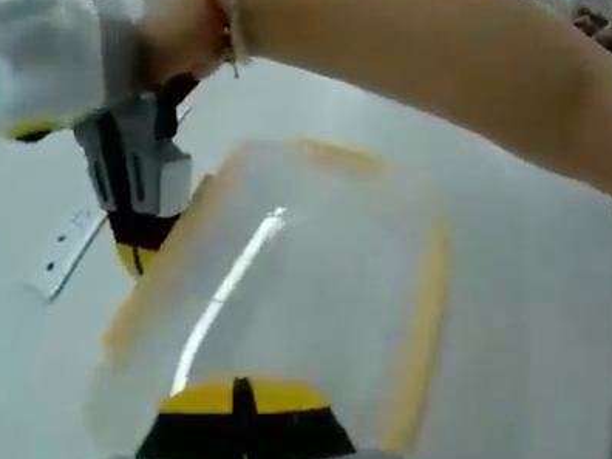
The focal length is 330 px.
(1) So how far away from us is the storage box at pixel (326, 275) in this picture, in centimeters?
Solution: 23.5 centimeters.
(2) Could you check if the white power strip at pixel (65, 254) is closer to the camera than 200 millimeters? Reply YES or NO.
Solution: NO.
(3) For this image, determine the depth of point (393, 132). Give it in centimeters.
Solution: 32.6 centimeters.
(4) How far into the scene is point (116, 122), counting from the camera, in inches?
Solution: 5.4 inches.
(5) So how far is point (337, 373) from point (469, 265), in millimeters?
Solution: 131 millimeters.
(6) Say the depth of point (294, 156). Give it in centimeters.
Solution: 30.9 centimeters.
